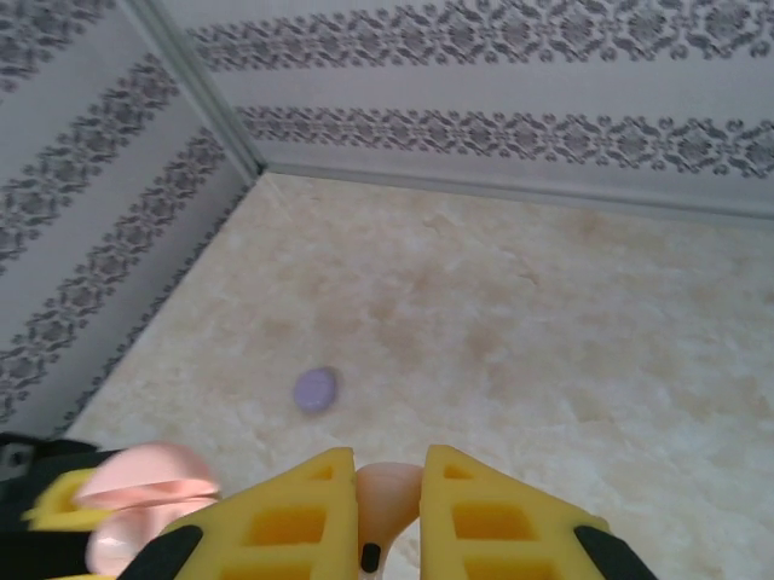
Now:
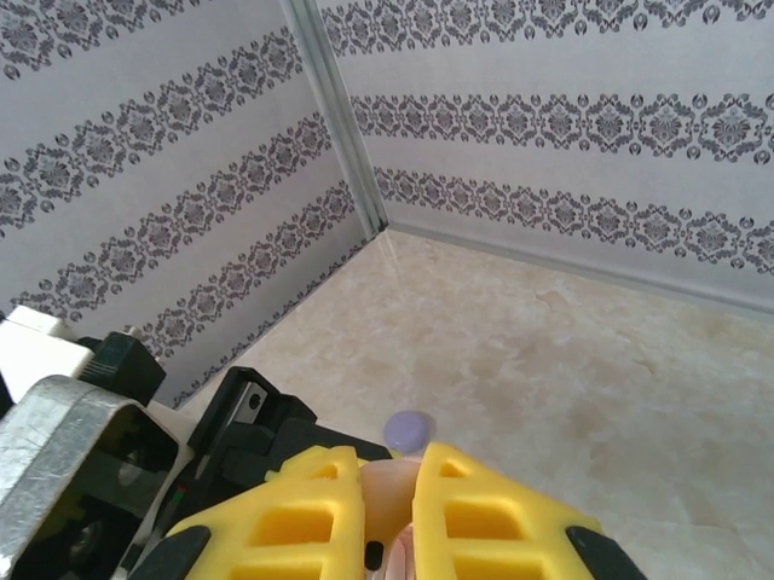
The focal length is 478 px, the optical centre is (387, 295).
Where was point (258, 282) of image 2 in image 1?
[135, 259]
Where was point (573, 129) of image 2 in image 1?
[427, 43]
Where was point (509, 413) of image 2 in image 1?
[411, 351]
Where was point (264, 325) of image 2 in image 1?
[156, 302]
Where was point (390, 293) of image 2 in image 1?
[278, 244]
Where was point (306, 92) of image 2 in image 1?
[129, 32]
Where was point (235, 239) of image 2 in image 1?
[93, 220]
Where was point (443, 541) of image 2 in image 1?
on the gripper
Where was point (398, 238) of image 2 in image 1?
[279, 181]
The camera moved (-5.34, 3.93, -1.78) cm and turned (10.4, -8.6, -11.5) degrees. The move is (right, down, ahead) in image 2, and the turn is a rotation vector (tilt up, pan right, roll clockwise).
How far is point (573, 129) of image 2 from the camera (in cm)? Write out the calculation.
In image 1: (427, 43)
Lens distortion: small
With the camera's turn undone = (427, 43) rotated by (-10.4, 8.6, 11.5) degrees = (534, 158)
Disparity in x = 534 - 573 = -39 px
Pixels from centre = 534 - 387 = 147 px
Depth = (focal length · move right - pixels from centre · move ahead) / disparity = (478 · (-5.34) - 147 · (-1.78)) / (-39) = (-2552.52 - (-261.66)) / (-39) = -2290.86 / (-39) = 58.7 cm
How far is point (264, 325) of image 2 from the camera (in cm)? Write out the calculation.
In image 1: (156, 302)
Lens distortion: small
With the camera's turn undone = (156, 302) rotated by (-10.4, 8.6, 11.5) degrees = (231, 349)
Disparity in x = 231 - 264 = -33 px
Pixels from centre = 231 - 387 = -156 px
Depth = (focal length · move right - pixels from centre · move ahead) / disparity = (478 · (-5.34) - (-156) · (-1.78)) / (-33) = (-2552.52 - 277.68) / (-33) = -2830.2 / (-33) = 85.8 cm
